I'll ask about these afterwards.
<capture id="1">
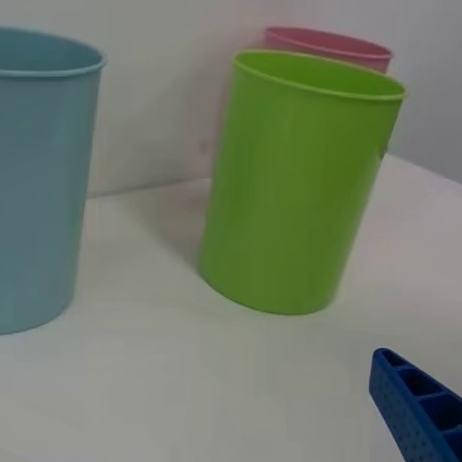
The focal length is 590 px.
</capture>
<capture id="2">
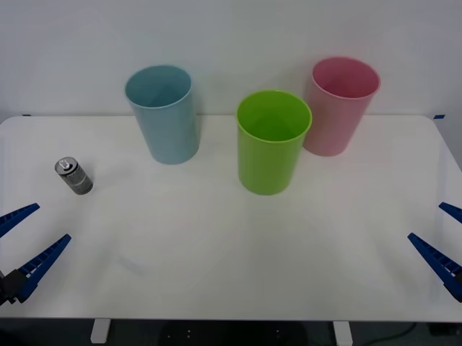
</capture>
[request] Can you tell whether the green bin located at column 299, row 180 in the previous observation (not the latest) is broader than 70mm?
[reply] Yes
